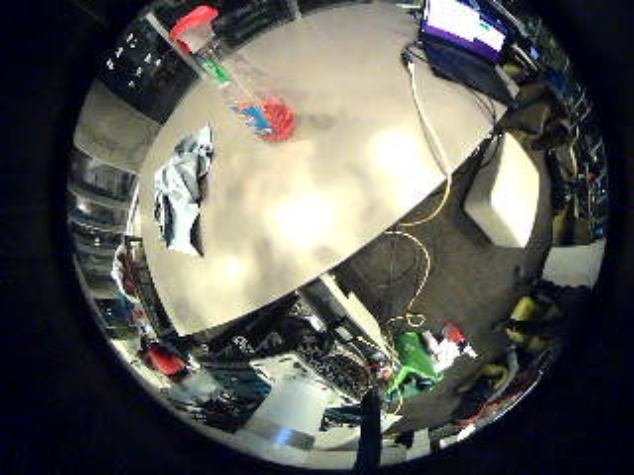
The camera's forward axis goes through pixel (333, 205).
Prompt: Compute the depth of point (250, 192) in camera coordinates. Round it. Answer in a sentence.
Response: The range from the camera to point (250, 192) is 27 cm.

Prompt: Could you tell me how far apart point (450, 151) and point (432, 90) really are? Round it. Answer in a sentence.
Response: The segment joining point (450, 151) and point (432, 90) has a length of 18 cm.

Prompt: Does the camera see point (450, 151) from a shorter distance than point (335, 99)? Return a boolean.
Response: True

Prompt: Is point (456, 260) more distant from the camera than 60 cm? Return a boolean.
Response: True

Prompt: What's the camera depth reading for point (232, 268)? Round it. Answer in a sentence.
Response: In this image, the depth of point (232, 268) is roughly 25 cm.

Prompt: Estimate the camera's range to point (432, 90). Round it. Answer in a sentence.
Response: Point (432, 90) is at a depth of 27 cm.

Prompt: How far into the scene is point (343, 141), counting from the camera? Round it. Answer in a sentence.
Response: The camera depth at point (343, 141) is 27 cm.

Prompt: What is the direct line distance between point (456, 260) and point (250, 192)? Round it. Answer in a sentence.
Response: Taking depth into account, point (456, 260) and point (250, 192) are 122 cm apart.

